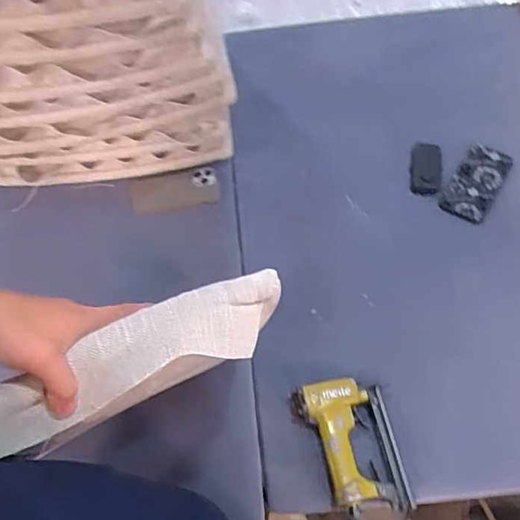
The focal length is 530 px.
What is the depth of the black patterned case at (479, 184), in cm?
95.9
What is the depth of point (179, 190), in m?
0.974
